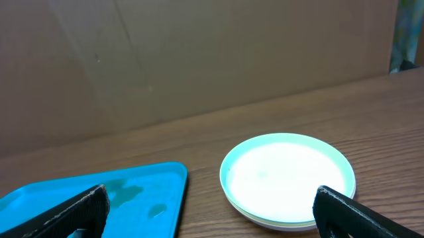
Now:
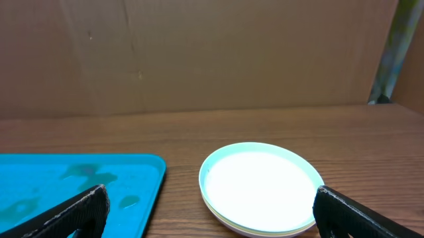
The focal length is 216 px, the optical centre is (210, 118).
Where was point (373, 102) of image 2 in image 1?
[396, 70]
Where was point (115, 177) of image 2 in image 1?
[141, 189]
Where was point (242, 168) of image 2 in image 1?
[262, 161]
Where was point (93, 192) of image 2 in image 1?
on the gripper
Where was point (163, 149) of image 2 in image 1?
[183, 155]
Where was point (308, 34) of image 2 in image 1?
[310, 13]
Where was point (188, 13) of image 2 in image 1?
[185, 18]
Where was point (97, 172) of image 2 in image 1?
[123, 187]
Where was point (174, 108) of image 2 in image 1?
[188, 113]
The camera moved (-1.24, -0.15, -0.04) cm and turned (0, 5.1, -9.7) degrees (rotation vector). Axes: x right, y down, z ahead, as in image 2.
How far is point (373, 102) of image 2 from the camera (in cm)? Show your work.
In image 1: (396, 70)
Lens distortion: small
Corrected for the turn = (396, 70) rotated by (0, -5.1, 9.7) degrees = (370, 102)
Shift in x = 370 - 373 = -3 px, too small to triangulate
Estimated depth: about 61.4 cm
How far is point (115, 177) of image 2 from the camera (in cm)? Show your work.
In image 1: (141, 189)
Lens distortion: small
Corrected for the turn = (141, 189) rotated by (0, -5.1, 9.7) degrees = (108, 177)
Shift in x = 108 - 115 = -7 px, too small to triangulate
Estimated depth: about 37.9 cm
